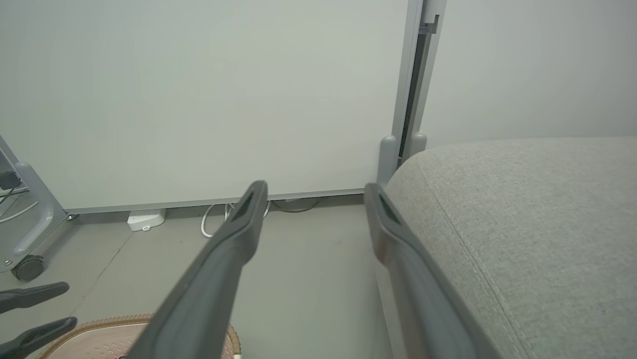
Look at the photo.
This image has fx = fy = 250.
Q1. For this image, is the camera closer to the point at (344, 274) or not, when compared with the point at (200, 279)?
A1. No.

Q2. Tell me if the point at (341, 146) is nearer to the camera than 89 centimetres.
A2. Yes.

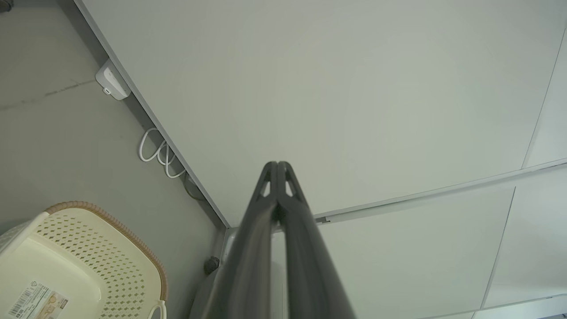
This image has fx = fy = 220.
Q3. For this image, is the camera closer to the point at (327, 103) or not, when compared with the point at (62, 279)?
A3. No.

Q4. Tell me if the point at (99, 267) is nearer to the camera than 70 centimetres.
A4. Yes.

